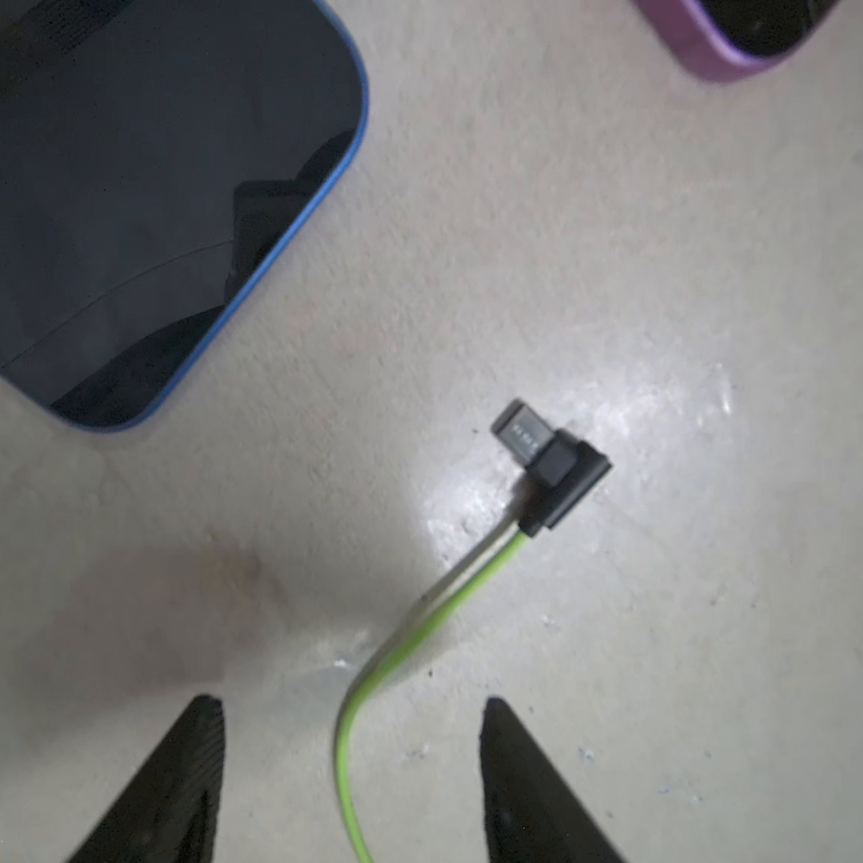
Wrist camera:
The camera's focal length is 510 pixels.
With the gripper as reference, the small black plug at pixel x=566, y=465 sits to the right.
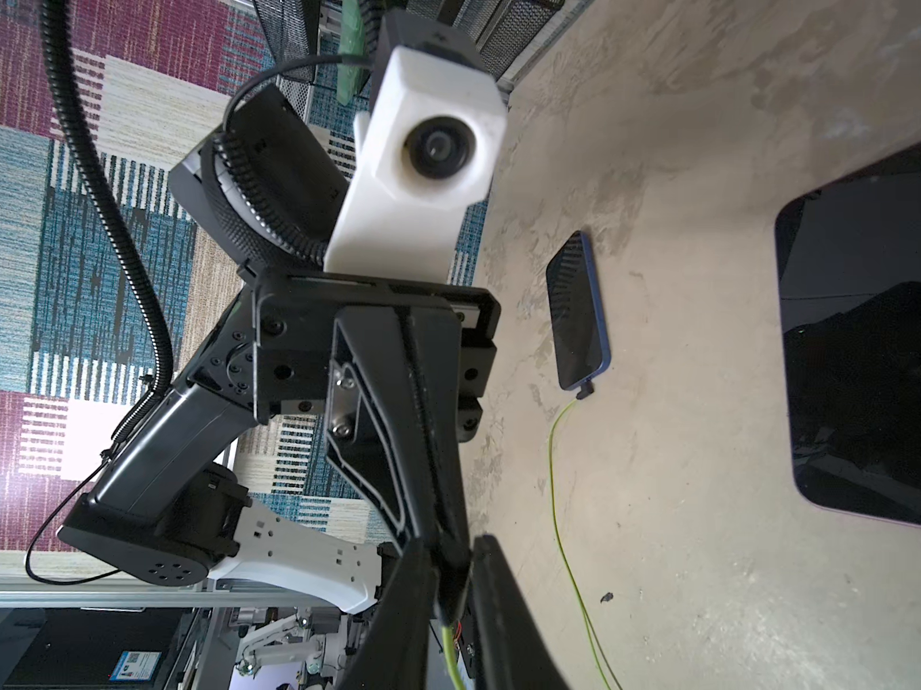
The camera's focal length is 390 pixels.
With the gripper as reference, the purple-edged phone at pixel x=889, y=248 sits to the right.
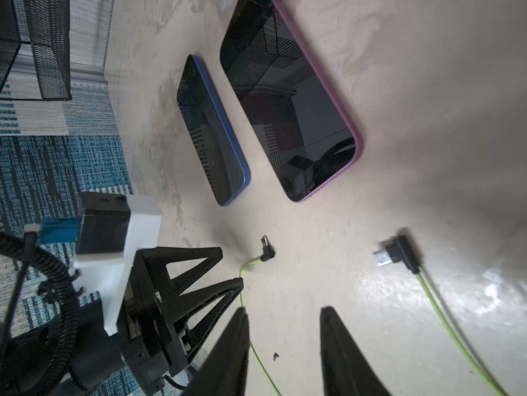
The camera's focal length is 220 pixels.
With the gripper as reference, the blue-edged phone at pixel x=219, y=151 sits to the left.
